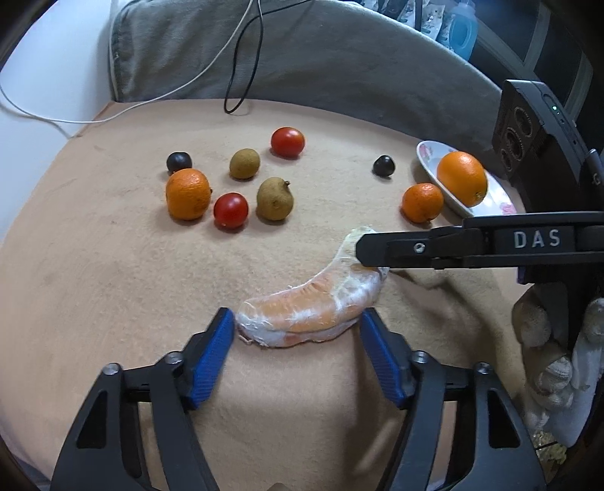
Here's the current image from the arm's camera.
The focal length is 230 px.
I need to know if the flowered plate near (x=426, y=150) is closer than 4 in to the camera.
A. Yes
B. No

B.

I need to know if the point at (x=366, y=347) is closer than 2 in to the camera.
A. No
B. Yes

A.

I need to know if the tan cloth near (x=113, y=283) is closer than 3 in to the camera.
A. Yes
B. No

B.

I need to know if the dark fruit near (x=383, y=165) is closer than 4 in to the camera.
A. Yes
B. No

B.

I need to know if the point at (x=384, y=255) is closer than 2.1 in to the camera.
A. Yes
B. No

B.

